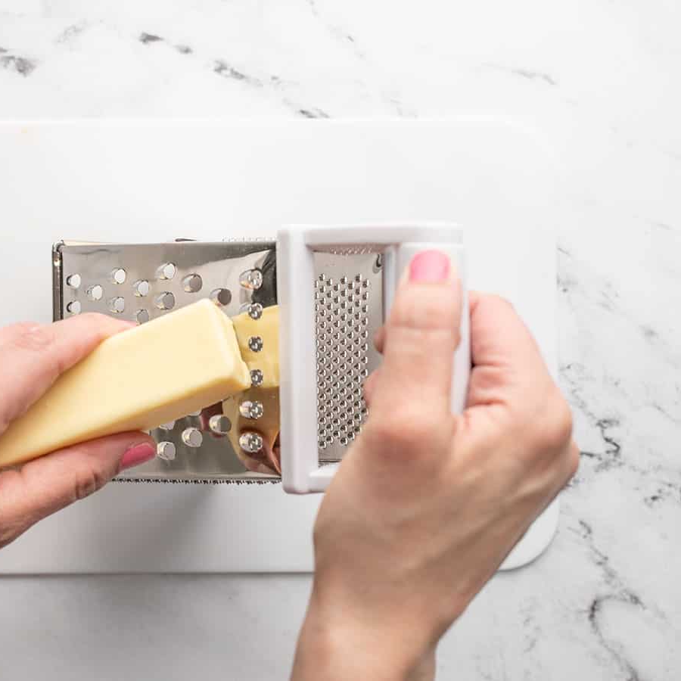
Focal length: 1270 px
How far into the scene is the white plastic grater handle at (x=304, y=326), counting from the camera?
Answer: 19.5 in.
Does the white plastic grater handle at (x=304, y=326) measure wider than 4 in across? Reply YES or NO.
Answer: NO.
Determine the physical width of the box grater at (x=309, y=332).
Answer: 4.0 in.
